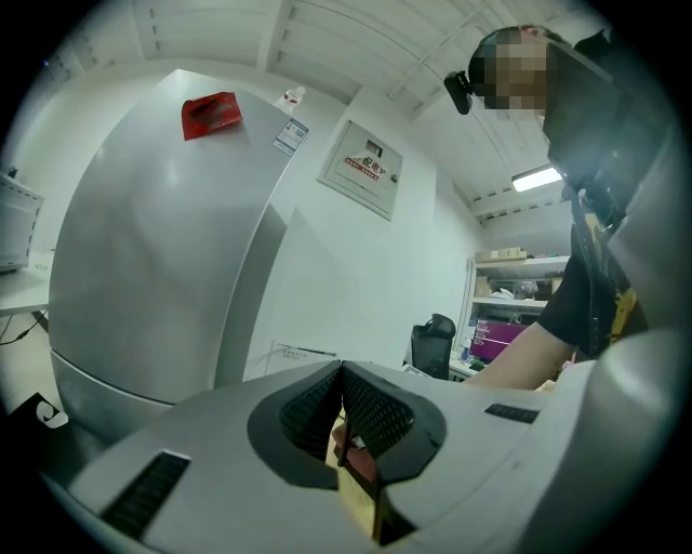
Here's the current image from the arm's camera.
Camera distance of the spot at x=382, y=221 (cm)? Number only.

88.5

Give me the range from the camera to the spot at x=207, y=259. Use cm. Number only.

28.4

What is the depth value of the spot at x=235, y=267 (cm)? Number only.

32.3

